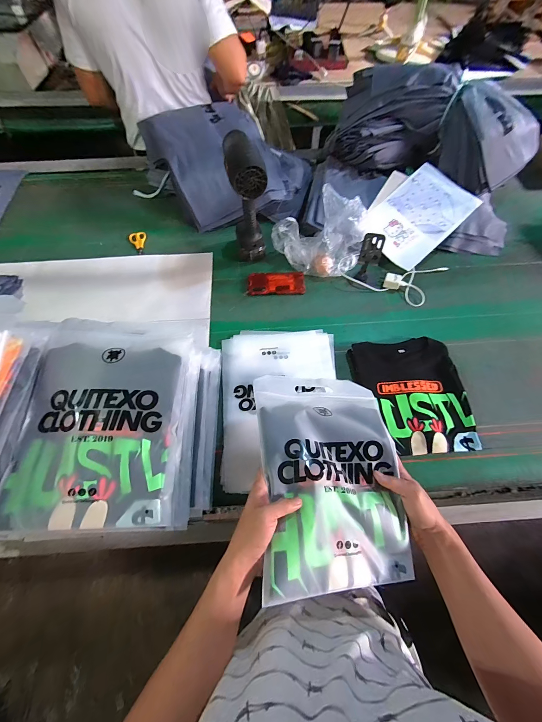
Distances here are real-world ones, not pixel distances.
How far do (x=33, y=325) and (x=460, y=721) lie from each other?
0.700 metres

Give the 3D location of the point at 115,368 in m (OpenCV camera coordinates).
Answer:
(-0.259, 0.012, 0.447)

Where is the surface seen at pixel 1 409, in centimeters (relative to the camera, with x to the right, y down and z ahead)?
(-40.3, 7.2, 40.0)

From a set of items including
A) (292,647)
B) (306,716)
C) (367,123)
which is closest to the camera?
(306,716)

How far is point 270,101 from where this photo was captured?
144.6 centimetres

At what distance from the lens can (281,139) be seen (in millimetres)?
1596

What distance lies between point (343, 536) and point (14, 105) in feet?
8.533

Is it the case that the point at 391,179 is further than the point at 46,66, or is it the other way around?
the point at 46,66

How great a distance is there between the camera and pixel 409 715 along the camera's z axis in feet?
0.743

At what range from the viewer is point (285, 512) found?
361 millimetres

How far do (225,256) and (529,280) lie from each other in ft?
3.071

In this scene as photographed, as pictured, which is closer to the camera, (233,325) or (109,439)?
(109,439)

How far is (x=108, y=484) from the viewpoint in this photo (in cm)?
38.7

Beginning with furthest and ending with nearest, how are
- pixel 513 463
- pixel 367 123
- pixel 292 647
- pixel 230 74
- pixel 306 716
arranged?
1. pixel 230 74
2. pixel 367 123
3. pixel 513 463
4. pixel 292 647
5. pixel 306 716

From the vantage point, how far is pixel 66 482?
374mm

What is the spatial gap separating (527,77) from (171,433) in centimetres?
272.8

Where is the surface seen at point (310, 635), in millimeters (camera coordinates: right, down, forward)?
(50, 349, 340)

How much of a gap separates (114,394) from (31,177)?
4.138ft

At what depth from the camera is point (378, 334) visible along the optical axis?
748 millimetres

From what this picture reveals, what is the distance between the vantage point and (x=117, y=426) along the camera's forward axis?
0.411 metres

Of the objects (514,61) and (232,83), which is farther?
(514,61)

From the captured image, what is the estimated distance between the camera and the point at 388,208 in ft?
2.807

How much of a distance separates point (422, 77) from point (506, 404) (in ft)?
3.089
